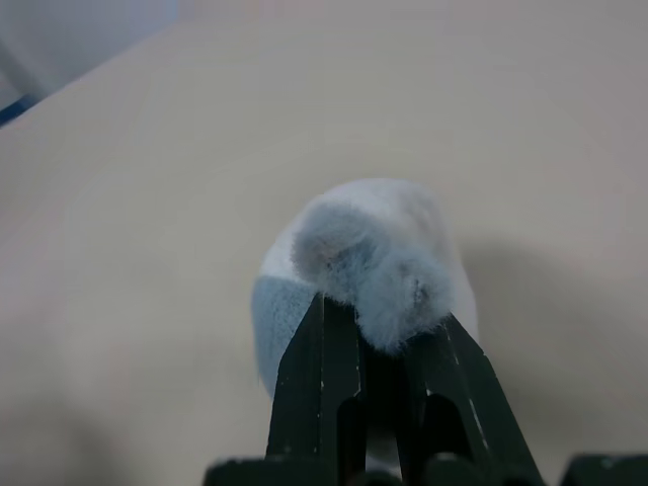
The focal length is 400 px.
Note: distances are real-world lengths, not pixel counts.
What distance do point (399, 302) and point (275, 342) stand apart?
0.143 ft

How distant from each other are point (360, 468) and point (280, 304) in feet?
0.142

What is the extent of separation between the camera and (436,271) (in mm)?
67

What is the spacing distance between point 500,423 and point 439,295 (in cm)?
2.1

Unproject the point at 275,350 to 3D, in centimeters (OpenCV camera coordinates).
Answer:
(-1.1, 2.7, 9.9)

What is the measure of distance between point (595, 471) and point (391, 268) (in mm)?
37

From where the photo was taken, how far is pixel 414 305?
0.065m

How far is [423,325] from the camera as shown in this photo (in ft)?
0.219

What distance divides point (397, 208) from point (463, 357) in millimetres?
32

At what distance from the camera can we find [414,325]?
0.217ft

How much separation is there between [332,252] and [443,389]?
29 millimetres

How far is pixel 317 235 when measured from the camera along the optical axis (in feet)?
0.243

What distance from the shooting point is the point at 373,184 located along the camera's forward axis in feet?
0.300

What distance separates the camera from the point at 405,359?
65 mm

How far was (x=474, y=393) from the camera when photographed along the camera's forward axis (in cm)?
6.1

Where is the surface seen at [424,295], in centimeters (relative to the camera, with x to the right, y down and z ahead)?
(1.7, 0.9, 6.5)

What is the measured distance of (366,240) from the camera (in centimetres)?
7.1

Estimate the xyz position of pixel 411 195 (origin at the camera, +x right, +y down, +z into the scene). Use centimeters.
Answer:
(2.1, -1.1, 9.0)
